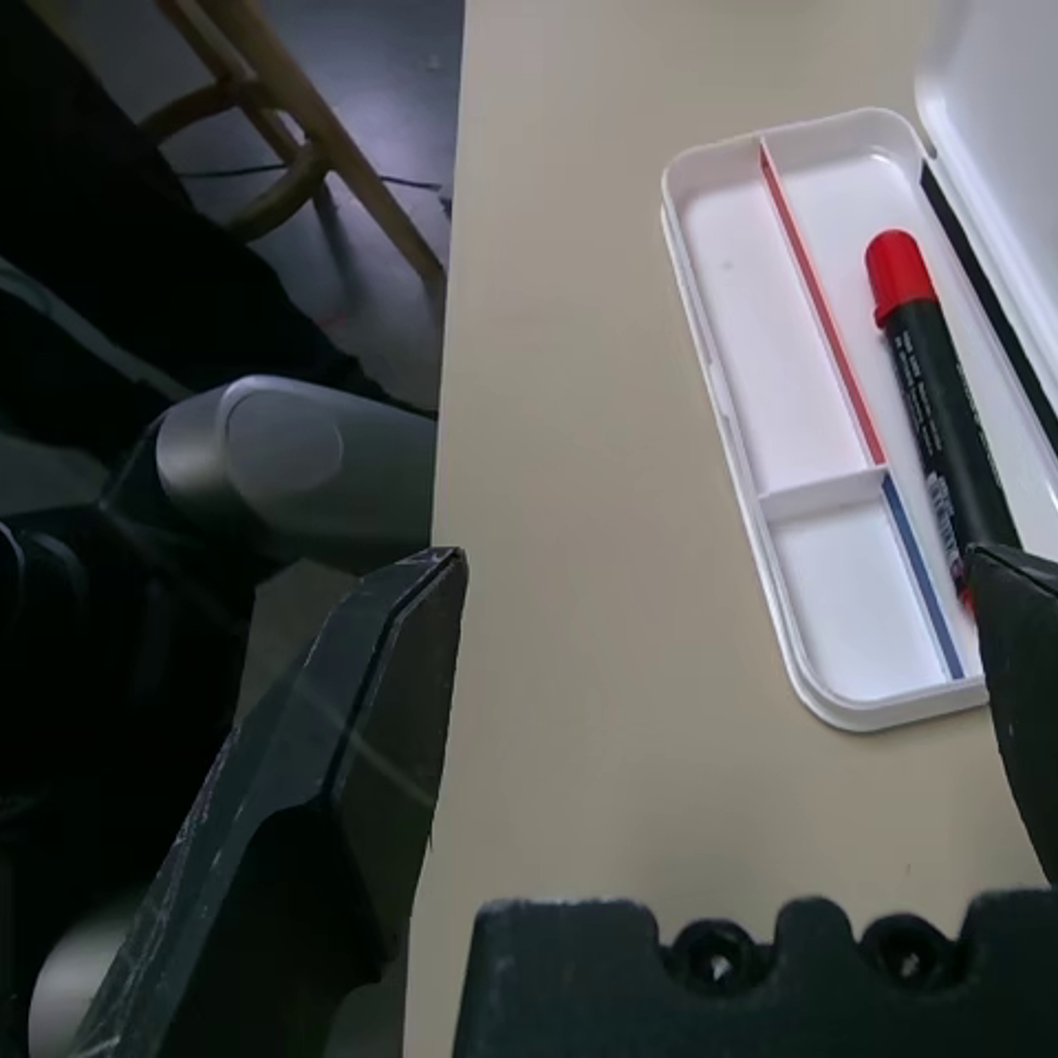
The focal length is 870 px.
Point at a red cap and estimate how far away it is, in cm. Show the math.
Location: (895, 265)
Opposite edges: (872, 281), (924, 264)
Span in pixels = sqrt((924 - 872)**2 + (281 - 264)**2) = 55 px
Physical span ~ 1.6 cm
Distance = focal length * physical span / span in pixels = 870 * 1.6 / 55 = 25.3 cm
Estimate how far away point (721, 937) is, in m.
0.062
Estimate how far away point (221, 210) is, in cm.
143.6
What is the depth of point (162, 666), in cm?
34.0
